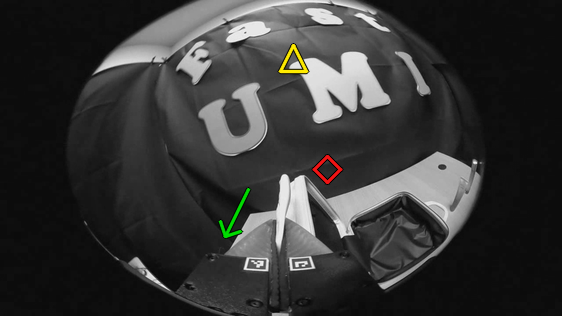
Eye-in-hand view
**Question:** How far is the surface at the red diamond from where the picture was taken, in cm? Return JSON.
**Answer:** {"result_cm": 52.5}

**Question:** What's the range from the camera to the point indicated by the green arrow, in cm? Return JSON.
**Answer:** {"result_cm": 63.6}

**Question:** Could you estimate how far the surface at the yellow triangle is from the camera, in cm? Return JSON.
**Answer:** {"result_cm": 36.6}

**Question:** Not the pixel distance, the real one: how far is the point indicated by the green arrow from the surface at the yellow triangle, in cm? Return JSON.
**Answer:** {"result_cm": 101.0}

